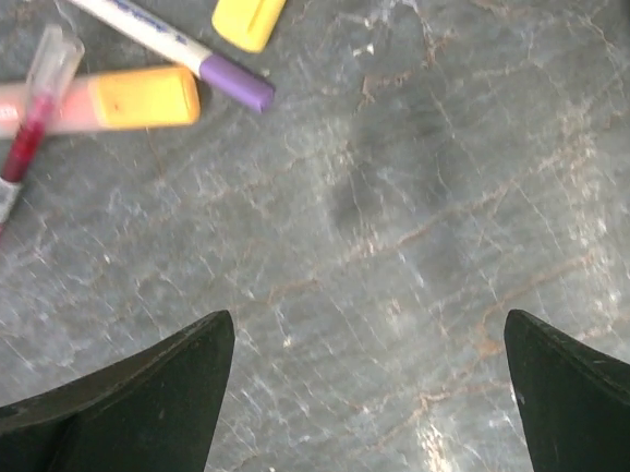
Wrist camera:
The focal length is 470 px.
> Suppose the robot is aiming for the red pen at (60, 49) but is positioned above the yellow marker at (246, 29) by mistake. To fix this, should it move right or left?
left
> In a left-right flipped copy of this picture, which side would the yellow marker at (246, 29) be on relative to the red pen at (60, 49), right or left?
left
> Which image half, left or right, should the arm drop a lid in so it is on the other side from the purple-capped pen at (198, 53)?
right
